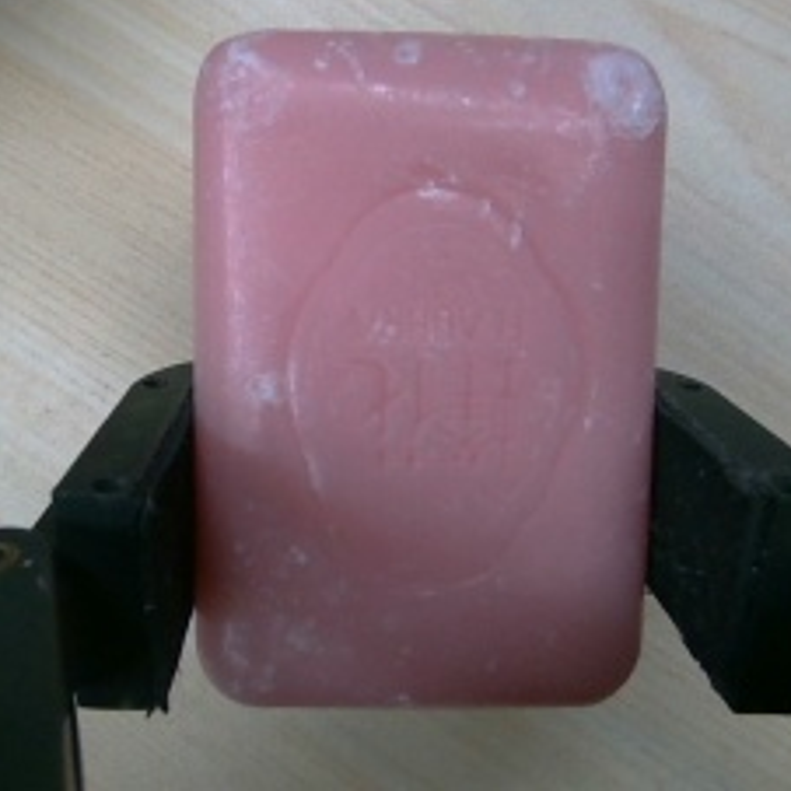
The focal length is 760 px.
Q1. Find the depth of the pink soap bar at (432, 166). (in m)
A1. Depth: 0.077m.

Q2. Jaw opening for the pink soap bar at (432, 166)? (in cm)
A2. I'd say 4.9cm.

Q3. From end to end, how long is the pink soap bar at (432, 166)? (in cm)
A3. 7.1cm or so.

